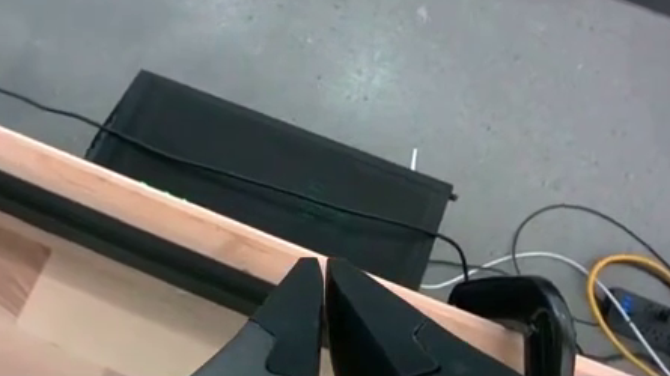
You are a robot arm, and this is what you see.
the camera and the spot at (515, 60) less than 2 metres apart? yep
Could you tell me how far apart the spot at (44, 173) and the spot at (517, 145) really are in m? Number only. 1.15
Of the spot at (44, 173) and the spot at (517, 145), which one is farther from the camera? spot at (517, 145)
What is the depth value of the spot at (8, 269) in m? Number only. 0.25
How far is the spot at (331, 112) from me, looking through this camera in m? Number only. 1.21
